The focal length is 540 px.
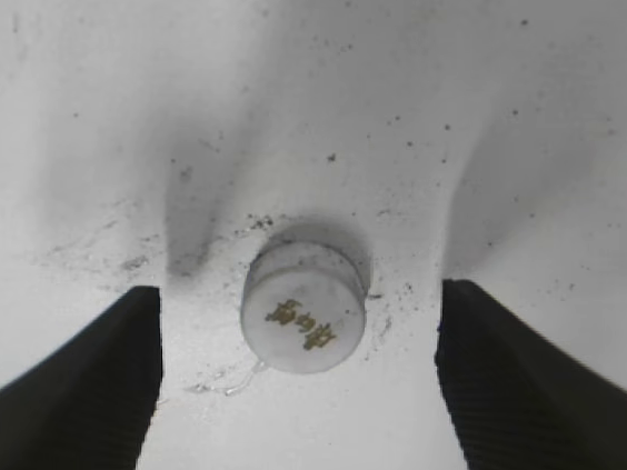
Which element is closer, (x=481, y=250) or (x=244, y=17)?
(x=244, y=17)

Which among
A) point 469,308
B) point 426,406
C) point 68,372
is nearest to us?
point 68,372

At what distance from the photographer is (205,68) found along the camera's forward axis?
10.9 cm

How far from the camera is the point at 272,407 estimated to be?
0.148 metres

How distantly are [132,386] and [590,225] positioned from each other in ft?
0.332

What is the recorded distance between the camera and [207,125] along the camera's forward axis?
11.4 cm

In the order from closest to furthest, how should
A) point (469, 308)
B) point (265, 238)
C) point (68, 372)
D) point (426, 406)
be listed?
1. point (68, 372)
2. point (469, 308)
3. point (265, 238)
4. point (426, 406)

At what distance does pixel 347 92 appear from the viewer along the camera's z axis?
4.33 inches

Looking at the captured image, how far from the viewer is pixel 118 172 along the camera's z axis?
0.390 ft

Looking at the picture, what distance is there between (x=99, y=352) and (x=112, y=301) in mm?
47

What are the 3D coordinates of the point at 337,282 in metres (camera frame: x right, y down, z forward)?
(0.005, 0.010, 0.117)

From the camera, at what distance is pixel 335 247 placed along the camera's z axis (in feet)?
0.413

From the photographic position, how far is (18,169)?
11.9cm

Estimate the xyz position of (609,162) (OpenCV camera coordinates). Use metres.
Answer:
(0.062, -0.015, 0.116)

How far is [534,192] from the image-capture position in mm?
119

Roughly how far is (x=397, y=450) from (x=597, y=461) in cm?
9.7

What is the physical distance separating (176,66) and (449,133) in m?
0.058

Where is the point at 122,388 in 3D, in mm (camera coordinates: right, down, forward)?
(-34, 27, 98)

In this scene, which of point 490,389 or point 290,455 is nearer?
point 490,389

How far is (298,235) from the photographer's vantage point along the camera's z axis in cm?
12.5

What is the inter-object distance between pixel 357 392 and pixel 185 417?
0.154 ft

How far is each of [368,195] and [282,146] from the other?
0.022m

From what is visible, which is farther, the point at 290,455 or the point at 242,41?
the point at 290,455
